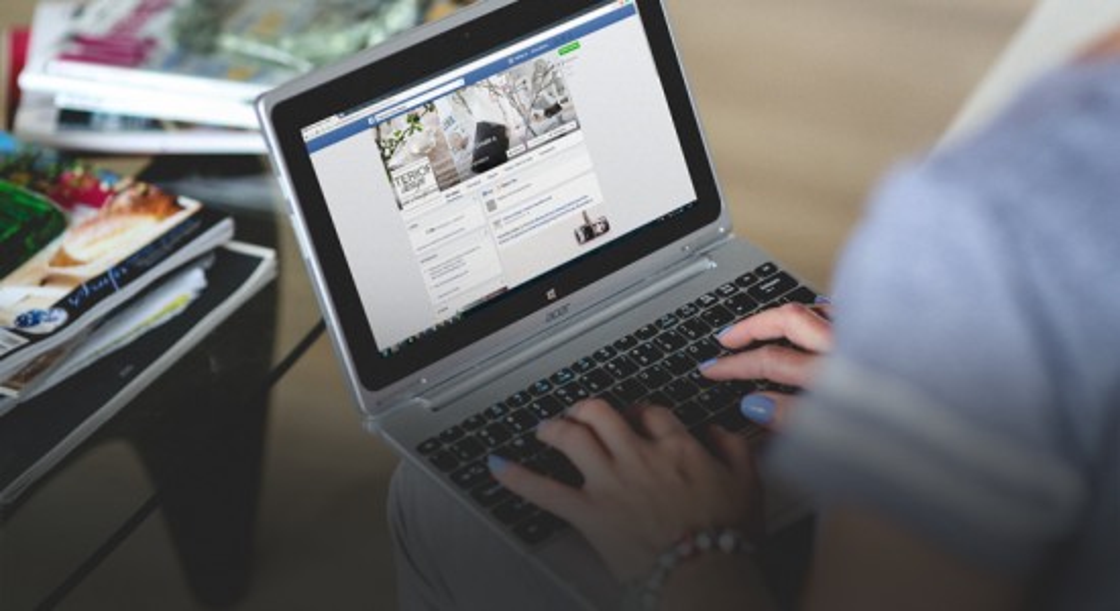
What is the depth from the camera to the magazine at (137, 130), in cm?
141.4
